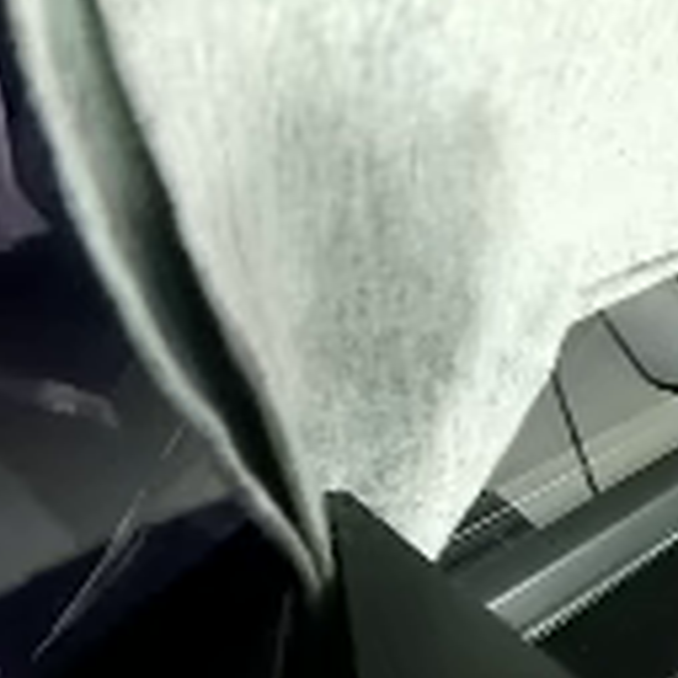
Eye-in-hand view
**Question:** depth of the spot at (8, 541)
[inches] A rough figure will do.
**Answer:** 7 in.

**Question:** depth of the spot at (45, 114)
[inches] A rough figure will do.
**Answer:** 6 in.

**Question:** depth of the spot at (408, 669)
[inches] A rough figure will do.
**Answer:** 4 in.

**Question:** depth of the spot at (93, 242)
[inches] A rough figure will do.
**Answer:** 6 in.

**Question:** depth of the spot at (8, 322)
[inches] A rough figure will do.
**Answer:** 6 in.

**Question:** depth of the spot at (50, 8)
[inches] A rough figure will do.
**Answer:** 5 in.

